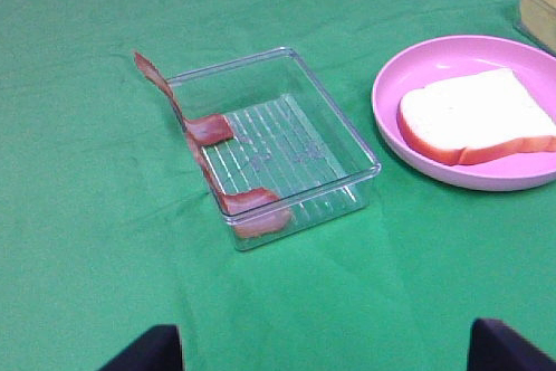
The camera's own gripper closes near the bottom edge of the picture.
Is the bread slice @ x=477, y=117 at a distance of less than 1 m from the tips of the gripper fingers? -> Yes
